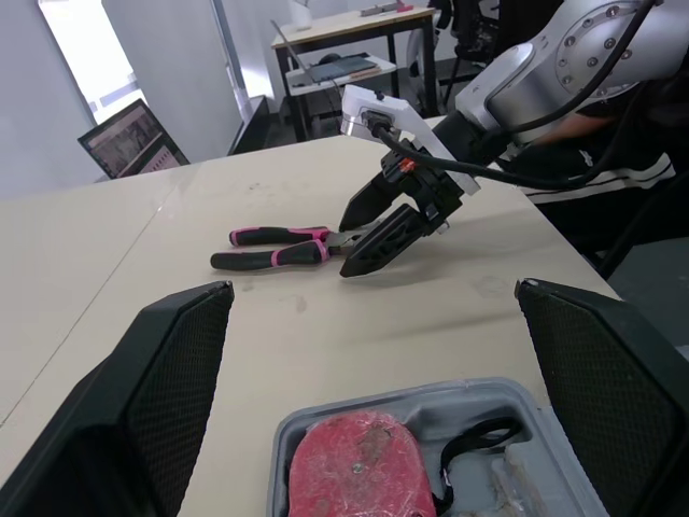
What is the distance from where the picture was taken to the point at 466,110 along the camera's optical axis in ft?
0.968

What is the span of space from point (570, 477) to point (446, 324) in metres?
0.117

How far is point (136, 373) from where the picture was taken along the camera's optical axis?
0.062 m

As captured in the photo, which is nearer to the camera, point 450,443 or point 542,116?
point 450,443

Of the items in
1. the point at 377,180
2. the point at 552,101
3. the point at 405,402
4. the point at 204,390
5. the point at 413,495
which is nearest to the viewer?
the point at 204,390

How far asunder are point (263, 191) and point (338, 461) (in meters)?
0.380

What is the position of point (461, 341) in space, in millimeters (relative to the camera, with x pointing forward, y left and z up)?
(256, -76, -50)

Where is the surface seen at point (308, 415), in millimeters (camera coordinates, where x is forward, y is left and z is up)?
(215, 15, -79)

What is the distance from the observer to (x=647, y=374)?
0.061 metres

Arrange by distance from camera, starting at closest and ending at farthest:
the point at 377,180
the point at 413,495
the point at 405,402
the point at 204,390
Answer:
the point at 204,390 → the point at 413,495 → the point at 405,402 → the point at 377,180

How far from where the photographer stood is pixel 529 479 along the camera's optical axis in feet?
0.561

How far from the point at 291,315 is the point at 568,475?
0.644ft

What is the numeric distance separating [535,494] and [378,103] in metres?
0.226

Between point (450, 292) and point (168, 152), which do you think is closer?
point (450, 292)

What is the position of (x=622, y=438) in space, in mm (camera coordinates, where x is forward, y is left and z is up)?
(66, -46, -28)

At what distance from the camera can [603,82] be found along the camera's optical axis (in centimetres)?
24.7

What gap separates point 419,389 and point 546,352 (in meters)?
0.130

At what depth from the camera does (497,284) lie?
0.964 feet

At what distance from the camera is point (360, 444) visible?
19.3cm

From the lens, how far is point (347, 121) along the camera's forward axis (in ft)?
0.908

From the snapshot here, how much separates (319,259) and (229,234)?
0.350 feet

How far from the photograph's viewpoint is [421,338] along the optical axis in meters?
0.265

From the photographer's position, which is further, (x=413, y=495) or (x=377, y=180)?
(x=377, y=180)
